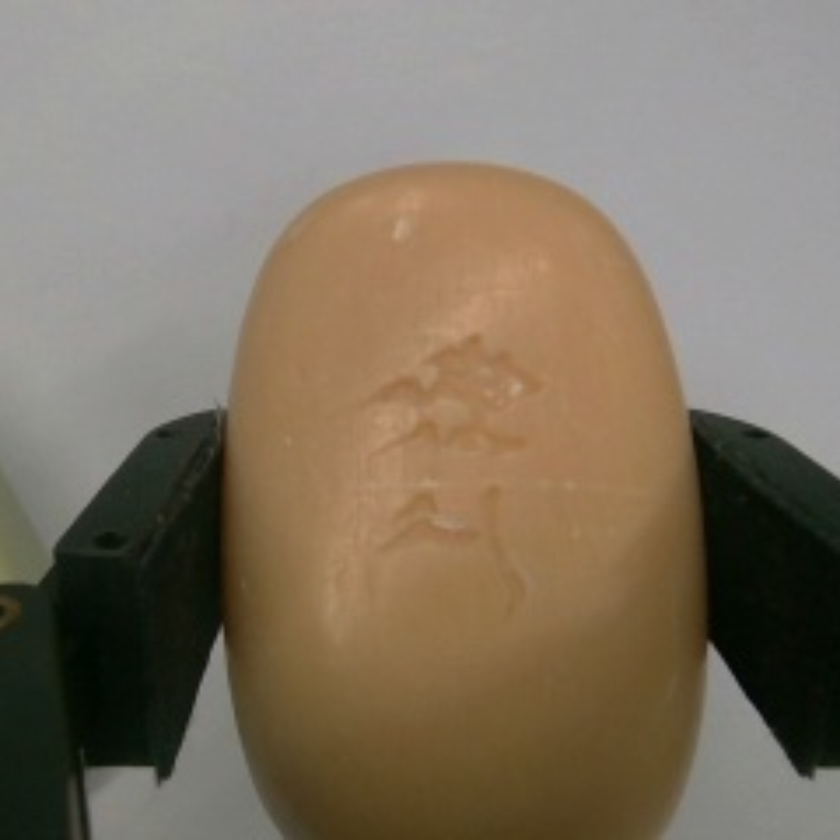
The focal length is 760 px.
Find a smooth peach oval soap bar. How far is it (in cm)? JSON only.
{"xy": [467, 586], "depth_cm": 7.2}
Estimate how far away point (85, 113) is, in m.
0.249
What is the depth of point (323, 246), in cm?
8.5
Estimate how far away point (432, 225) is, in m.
0.083
